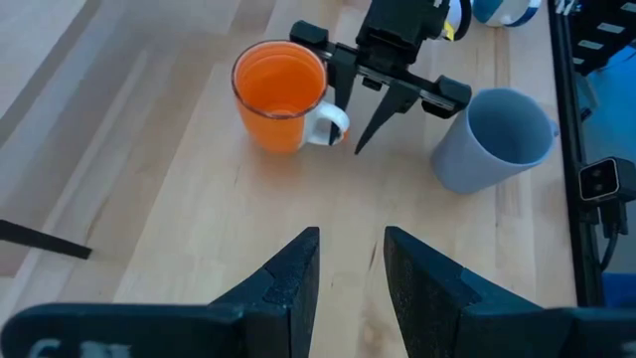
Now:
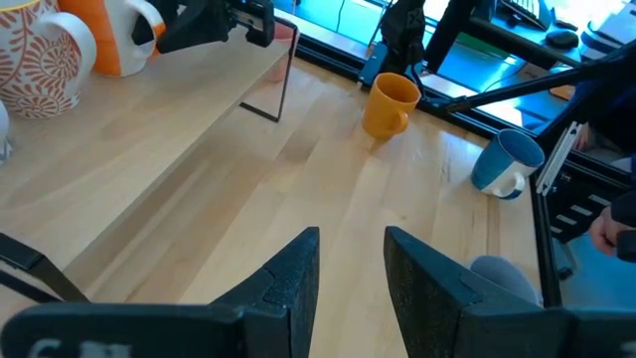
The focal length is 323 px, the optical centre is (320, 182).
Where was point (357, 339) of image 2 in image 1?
[354, 213]
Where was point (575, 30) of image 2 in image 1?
out of view
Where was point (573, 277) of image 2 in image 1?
[590, 117]
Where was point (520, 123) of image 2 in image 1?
out of view
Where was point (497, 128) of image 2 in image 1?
out of view
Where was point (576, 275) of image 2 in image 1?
[594, 114]
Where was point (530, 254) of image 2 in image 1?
[547, 88]
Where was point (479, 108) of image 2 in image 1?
out of view
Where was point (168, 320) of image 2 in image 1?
on the gripper
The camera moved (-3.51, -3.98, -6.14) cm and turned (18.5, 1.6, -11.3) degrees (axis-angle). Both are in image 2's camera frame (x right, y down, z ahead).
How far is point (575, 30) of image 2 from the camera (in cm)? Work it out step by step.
In image 1: out of view, so can't triangulate
Estimated depth ≈ 107.9 cm
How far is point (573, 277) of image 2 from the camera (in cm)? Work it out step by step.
In image 1: (590, 117)
Lens distortion: small
Without the rotation = (590, 117) rotated by (-18.5, -1.6, 11.3) degrees = (576, 275)
Shift in x = 576 − 573 = 3 px, too small to triangulate
Estimated depth ≈ 174.3 cm
